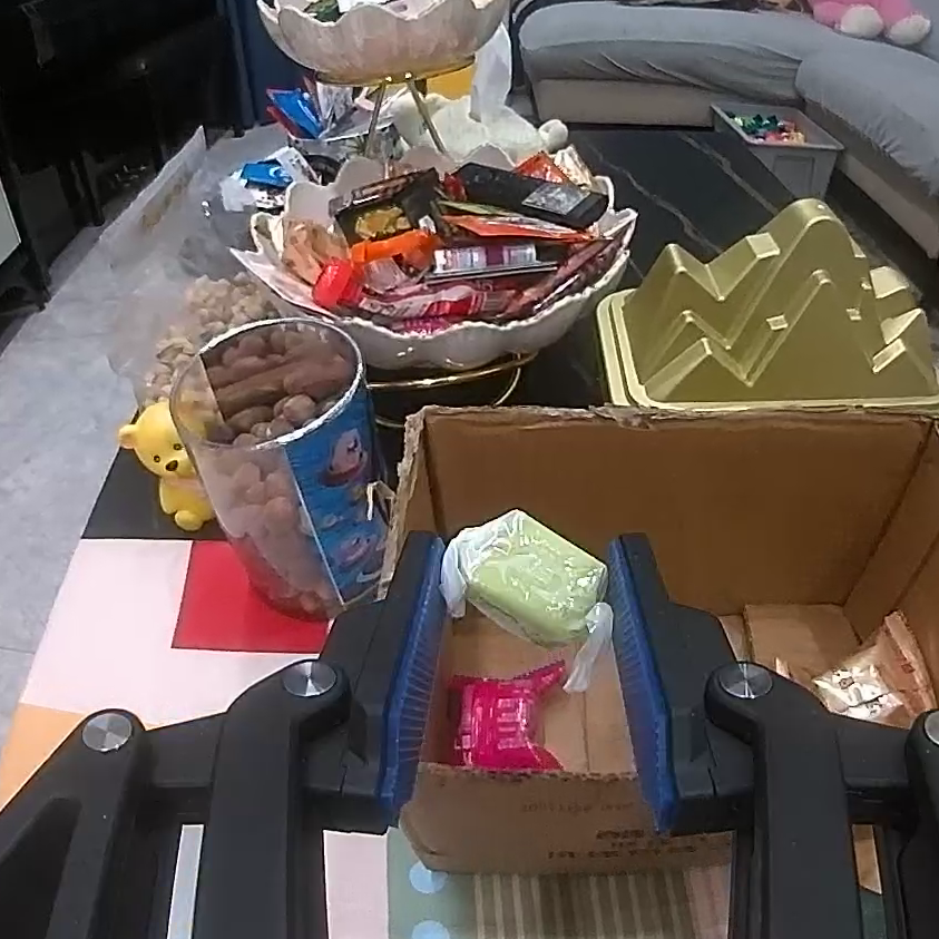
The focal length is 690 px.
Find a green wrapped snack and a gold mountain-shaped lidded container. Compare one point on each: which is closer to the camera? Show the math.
Green wrapped snack: at (534, 578), depth ≈ 11.7 cm
Gold mountain-shaped lidded container: at (774, 322), depth ≈ 33.2 cm
Compare the depths: 11.7 < 33.2
Closer to the camera: green wrapped snack
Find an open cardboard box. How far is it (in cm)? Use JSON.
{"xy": [711, 479], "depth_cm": 28.5}
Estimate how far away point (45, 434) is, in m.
1.054
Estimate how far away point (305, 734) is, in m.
0.070
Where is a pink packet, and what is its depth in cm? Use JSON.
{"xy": [506, 717], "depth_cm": 27.6}
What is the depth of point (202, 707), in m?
0.309
